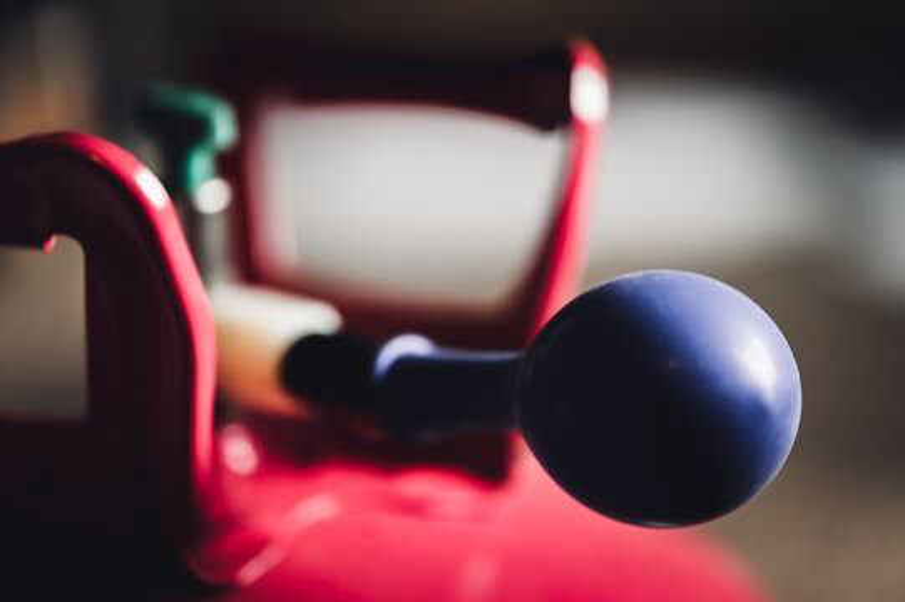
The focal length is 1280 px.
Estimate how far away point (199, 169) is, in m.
0.419
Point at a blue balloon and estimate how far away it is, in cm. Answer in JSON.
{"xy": [659, 398], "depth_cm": 27.7}
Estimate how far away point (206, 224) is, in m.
0.431
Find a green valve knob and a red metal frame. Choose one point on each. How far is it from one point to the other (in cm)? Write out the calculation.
Green valve knob: pixel (186, 134), depth ≈ 41.1 cm
Red metal frame: pixel (437, 87), depth ≈ 44.9 cm
Difference across the image ≈ 8.3 cm
Depth difference = 44.9 - 41.1 = 3.8 cm
Straight-line distance = √(difference across the image² + depth difference²) = √(8.3² + 3.8²) = 9.1 cm
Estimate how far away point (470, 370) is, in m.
0.321
